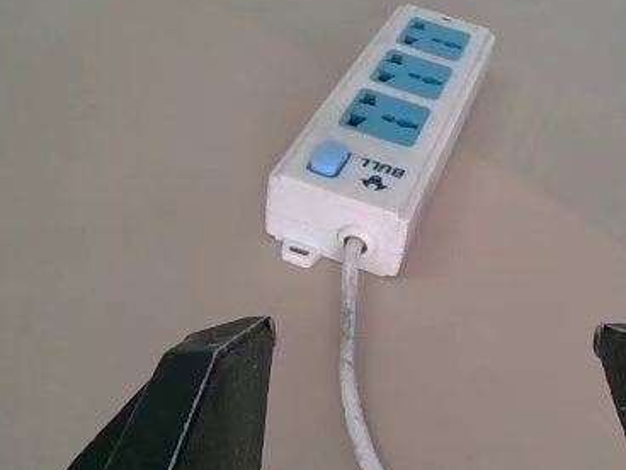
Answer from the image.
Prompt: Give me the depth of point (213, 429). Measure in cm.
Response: Approximately 7.3 centimeters

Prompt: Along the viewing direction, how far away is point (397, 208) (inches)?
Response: Approximately 10.3 inches

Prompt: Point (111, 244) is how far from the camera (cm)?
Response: Approximately 28.9 centimeters

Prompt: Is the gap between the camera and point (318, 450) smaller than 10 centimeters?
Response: No

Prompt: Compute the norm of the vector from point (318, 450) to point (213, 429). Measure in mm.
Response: Approximately 169 millimeters

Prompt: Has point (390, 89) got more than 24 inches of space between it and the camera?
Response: No

